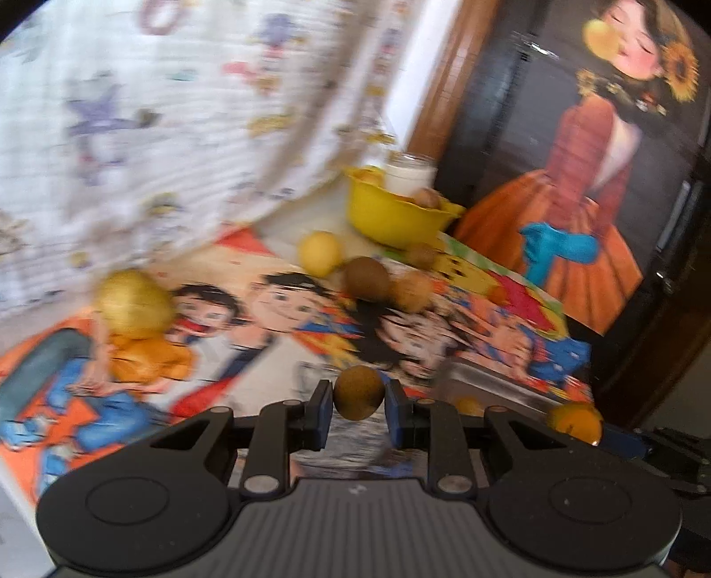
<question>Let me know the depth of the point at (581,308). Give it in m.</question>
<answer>The point at (581,308) sits about 0.843 m away.</answer>
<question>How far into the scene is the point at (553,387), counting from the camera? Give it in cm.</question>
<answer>About 36.4 cm from the camera.</answer>
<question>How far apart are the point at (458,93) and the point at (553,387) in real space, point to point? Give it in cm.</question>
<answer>About 56.5 cm.</answer>
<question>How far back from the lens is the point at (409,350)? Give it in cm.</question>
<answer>The point at (409,350) sits about 34.0 cm away.</answer>
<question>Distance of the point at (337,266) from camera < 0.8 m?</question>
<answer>Yes.</answer>
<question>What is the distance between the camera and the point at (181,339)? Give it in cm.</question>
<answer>Depth: 24.6 cm.</answer>
